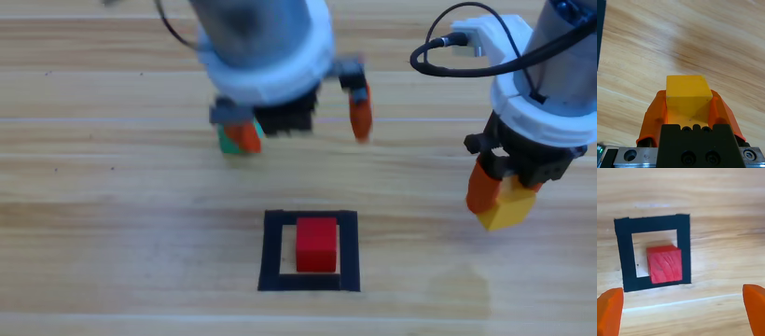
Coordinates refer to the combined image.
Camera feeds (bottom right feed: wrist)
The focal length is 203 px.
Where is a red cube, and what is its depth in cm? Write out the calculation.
Pixel: (665, 264)
Opposite edges: (647, 266), (681, 261)
Size in the image = sqrt((681 - 647)^2 + (266 - 261)^2) = 34 px
Physical size ≈ 4.3 cm
Distance from the camera = focal length * physical size / size in the image = 203 * 4.3 / 34 = 25.7 cm
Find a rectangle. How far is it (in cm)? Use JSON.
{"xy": [623, 256], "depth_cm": 28.0}
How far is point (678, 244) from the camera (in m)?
0.289
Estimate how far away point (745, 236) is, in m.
0.305
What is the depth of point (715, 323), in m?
0.345
